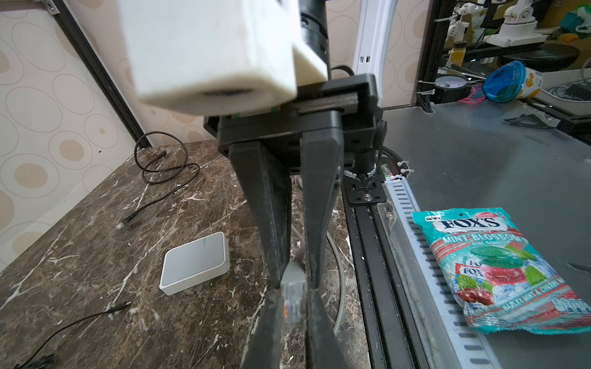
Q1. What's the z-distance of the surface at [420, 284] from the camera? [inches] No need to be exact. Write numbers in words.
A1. eleven inches

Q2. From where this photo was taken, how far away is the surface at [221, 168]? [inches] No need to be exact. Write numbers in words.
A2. twenty-three inches

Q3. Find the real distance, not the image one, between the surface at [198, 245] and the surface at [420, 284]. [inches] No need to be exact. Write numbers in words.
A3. fourteen inches

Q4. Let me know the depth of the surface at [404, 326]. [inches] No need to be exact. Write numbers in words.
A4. ten inches

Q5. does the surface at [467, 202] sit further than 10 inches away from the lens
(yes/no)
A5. yes

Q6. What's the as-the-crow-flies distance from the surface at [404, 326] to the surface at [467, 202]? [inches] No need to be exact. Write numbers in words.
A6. ten inches

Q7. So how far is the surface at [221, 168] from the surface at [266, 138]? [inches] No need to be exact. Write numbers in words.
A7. twenty inches

